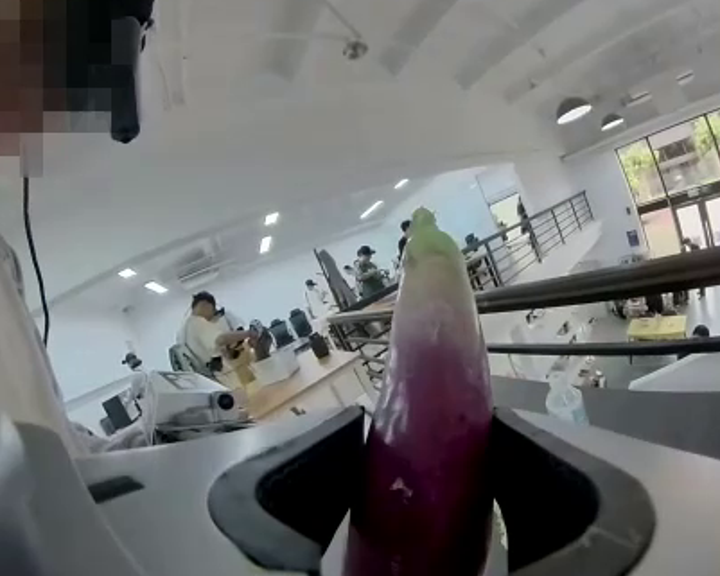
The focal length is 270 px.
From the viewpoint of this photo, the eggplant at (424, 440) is 3 in away.
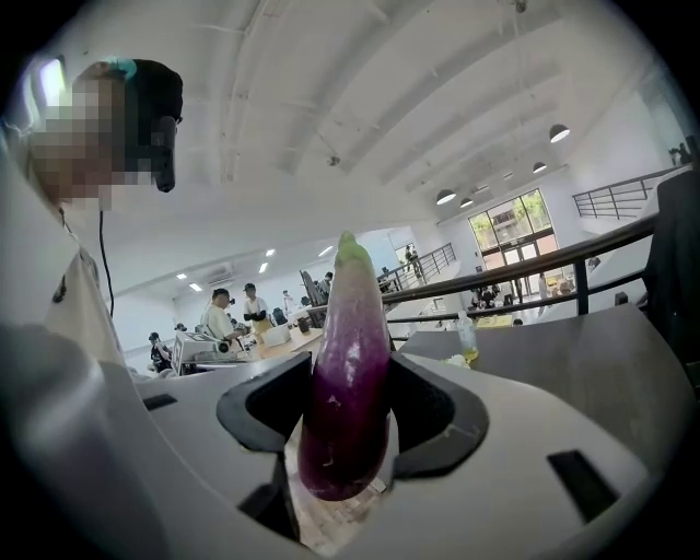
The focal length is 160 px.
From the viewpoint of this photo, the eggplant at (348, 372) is 4 in away.
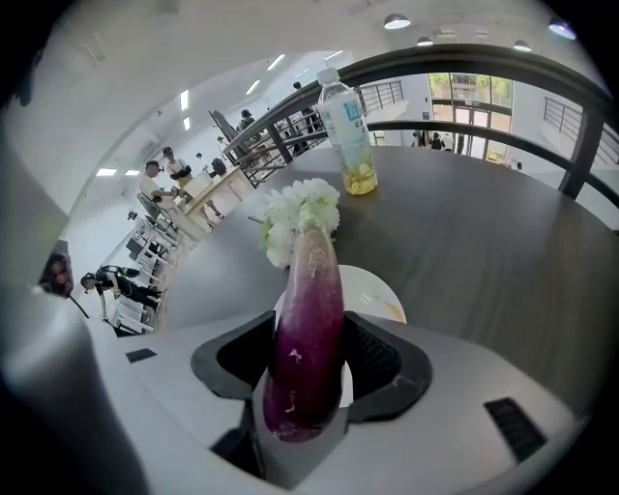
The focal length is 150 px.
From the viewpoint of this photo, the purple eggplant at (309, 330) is 3 in away.
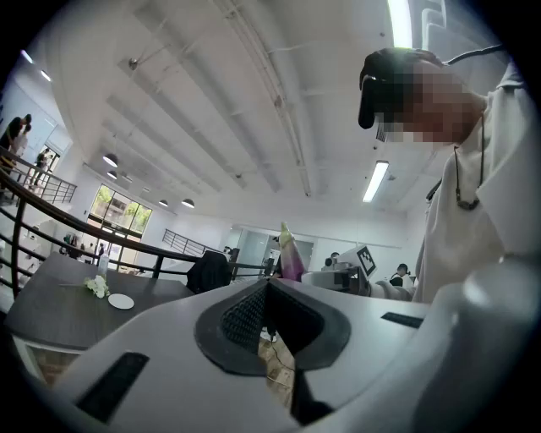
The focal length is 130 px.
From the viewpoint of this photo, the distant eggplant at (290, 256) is 9 in away.
